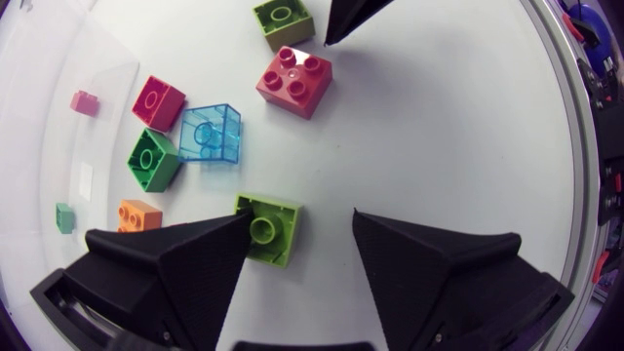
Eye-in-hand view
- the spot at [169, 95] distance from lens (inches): 4.9
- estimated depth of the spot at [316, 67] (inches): 4.2
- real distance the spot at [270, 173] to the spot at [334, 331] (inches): 4.3
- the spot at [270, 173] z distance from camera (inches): 5.0
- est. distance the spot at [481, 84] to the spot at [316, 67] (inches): 4.7
